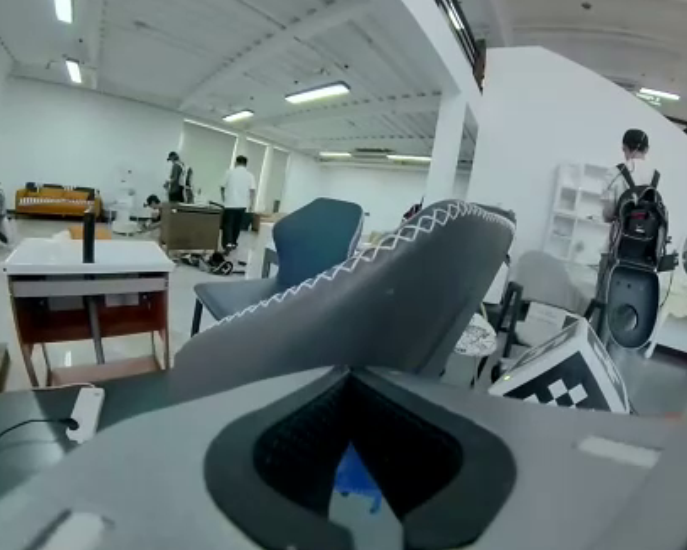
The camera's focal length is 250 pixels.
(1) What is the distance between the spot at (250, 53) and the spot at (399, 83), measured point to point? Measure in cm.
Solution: 190.8
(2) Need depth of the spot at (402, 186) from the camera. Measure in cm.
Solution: 532.3
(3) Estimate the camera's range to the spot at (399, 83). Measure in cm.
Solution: 268.7
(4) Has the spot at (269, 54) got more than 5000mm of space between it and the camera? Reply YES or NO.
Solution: NO
